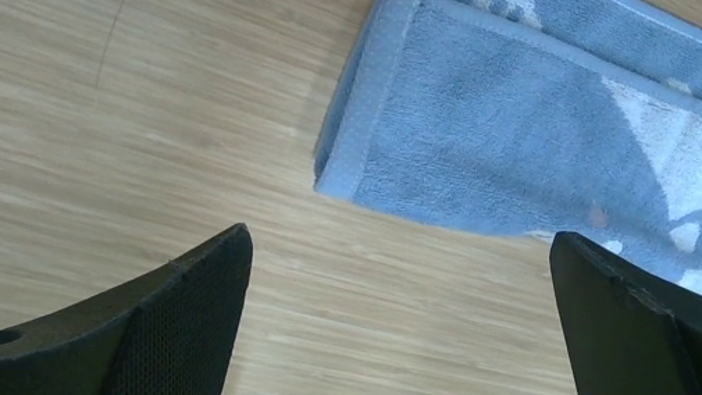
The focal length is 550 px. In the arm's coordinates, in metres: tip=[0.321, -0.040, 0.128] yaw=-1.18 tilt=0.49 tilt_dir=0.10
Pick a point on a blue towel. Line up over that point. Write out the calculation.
Blue towel: pixel (517, 99)
Spot straight below the gripper: (371, 116)
Offset right in the picture ~ 0.068 m
Offset up in the picture ~ 0.005 m
Picture right, in the arm's axes = (cos(yaw), sin(yaw)) = (cos(-1.18), sin(-1.18)) = (0.381, -0.925)
Picture up, in the arm's axes = (-sin(yaw), cos(yaw)) = (0.925, 0.381)
Move = offset right * picture right + offset up * picture up = 0.068 * (0.381, -0.925) + 0.005 * (0.925, 0.381) = (0.031, -0.061) m
New position = tip + move = (0.321, -0.040) + (0.031, -0.061) = (0.352, -0.101) m
Distance to move = sqrt(0.031**2 + (-0.061)**2) = 0.068 m
Lined up before the move (within 0.02 m)? 0.068 >= 0.02, so no
